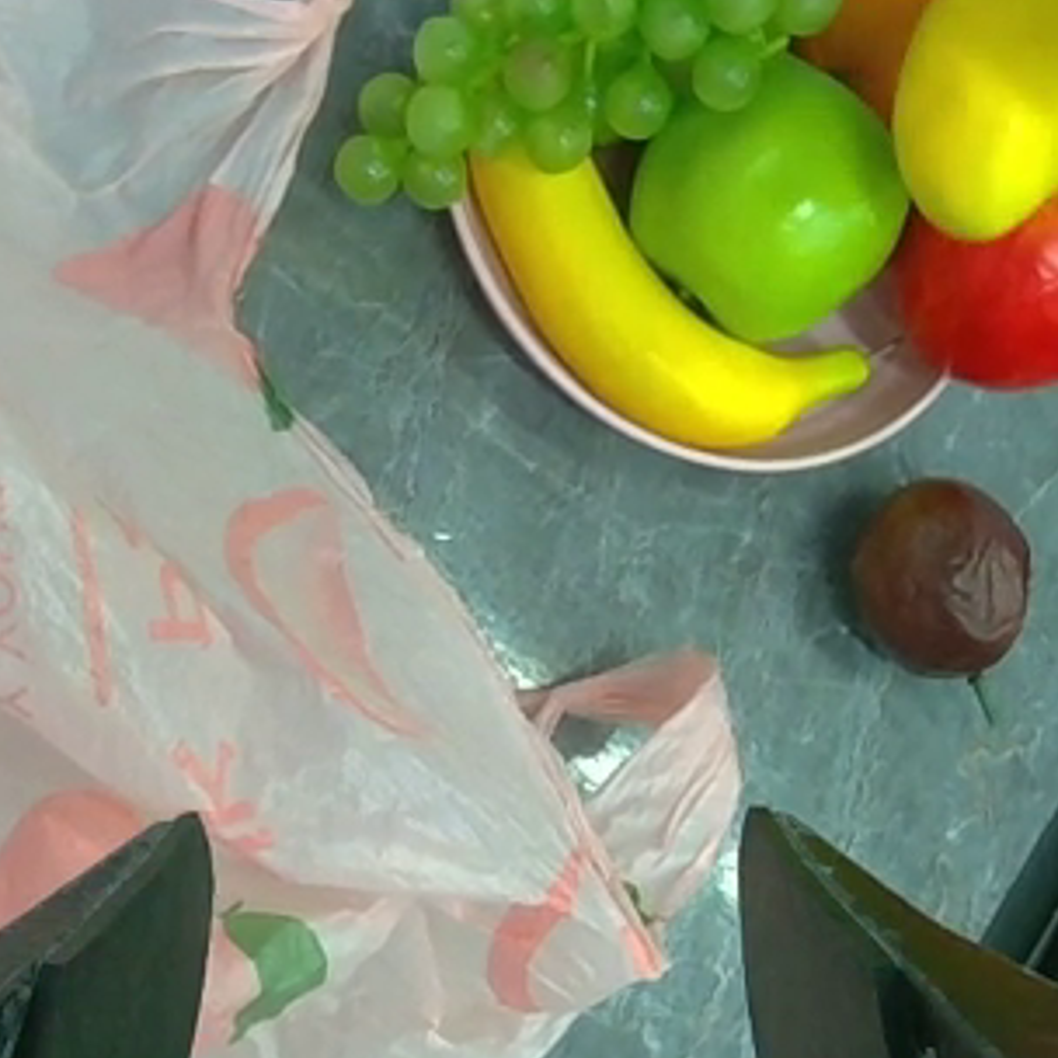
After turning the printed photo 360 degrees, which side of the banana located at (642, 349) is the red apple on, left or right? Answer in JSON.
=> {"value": "right"}
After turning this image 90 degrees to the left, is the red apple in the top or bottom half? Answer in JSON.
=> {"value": "top"}
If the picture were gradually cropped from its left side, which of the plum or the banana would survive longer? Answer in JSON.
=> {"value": "the plum"}
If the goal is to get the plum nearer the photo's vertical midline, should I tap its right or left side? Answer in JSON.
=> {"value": "right"}
